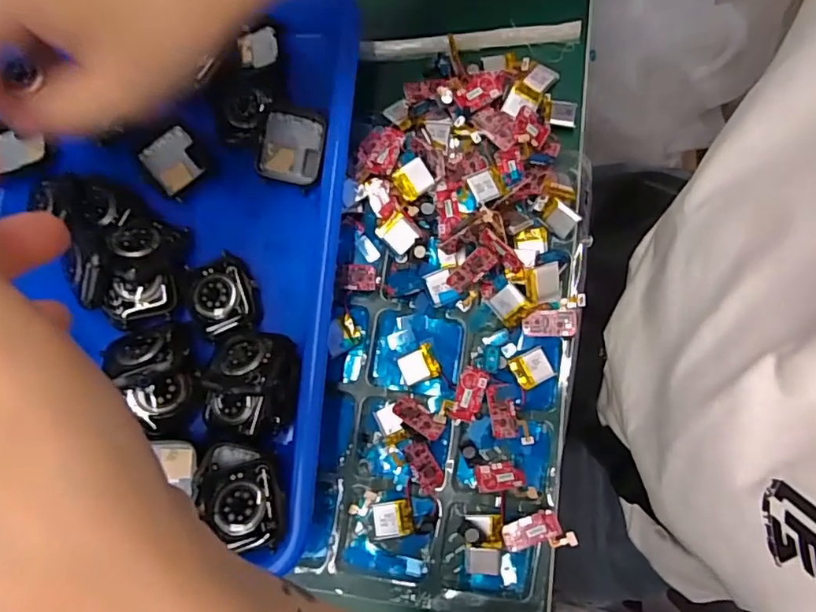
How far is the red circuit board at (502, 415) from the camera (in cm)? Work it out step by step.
Opposite edges: (498, 384), (507, 439)
Actual size ≈ 3.1 cm
Size in the image = √((507 - 498)² + (439 - 384)²) = 56 px
Focal length ≈ 540 px
Depth = focal length × actual size / size in the image = 540 × 3.1 / 56 = 29.9 cm
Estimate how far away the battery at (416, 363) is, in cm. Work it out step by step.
Opposite edges: (401, 378), (437, 360)
Actual size ≈ 2.2 cm
Size in the image = √((437 - 401)² + (378 - 360)²) = 40 px
Depth = focal length × actual size / size in the image = 540 × 2.2 / 40 = 29.7 cm
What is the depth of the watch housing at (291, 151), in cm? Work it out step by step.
Opposite edges: (291, 106), (291, 185)
Actual size ≈ 4.5 cm
Size in the image = 185 - 106 = 79 px
Depth = focal length × actual size / size in the image = 540 × 4.5 / 79 = 30.8 cm
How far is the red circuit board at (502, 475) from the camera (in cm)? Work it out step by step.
Opposite edges: (475, 480), (523, 473)
Actual size ≈ 2.6 cm
Size in the image = √((523 - 475)² + (480 - 473)²) = 49 px
Depth = focal length × actual size / size in the image = 540 × 2.6 / 49 = 28.7 cm
